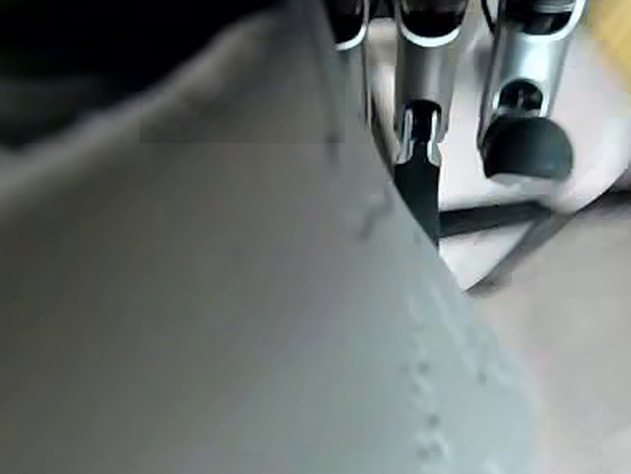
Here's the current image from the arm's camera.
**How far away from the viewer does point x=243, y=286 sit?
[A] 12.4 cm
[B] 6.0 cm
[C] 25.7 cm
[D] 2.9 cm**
B

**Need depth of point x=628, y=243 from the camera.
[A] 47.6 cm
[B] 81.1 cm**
B

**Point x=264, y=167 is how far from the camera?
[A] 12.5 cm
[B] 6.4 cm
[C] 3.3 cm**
B

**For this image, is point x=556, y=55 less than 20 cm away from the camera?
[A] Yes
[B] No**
A

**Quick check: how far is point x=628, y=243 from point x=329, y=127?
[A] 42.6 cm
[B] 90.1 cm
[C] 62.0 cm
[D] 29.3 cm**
B

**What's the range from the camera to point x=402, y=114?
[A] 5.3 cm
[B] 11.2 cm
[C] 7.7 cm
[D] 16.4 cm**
B

